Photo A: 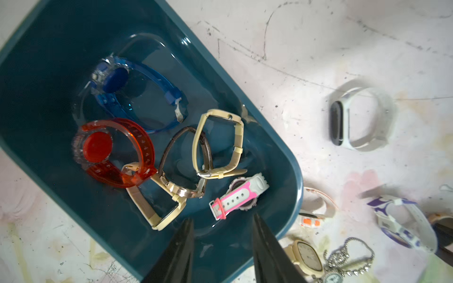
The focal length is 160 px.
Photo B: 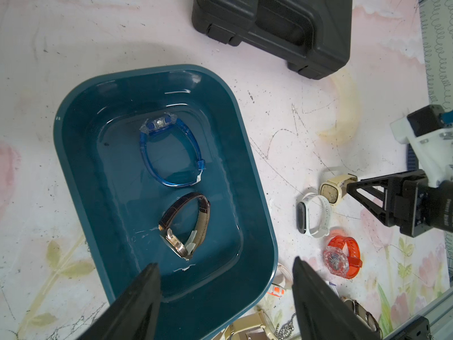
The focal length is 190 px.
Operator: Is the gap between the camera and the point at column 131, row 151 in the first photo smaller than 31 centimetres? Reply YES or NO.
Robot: YES.
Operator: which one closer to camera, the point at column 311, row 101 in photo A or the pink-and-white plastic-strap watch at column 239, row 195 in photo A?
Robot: The pink-and-white plastic-strap watch at column 239, row 195 in photo A.
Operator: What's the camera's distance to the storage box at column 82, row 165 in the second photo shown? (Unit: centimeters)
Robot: About 17 centimetres.
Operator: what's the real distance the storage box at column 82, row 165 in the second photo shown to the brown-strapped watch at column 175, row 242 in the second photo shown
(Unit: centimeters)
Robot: About 11 centimetres.
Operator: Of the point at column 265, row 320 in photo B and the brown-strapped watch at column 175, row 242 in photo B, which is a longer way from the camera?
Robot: The point at column 265, row 320 in photo B.
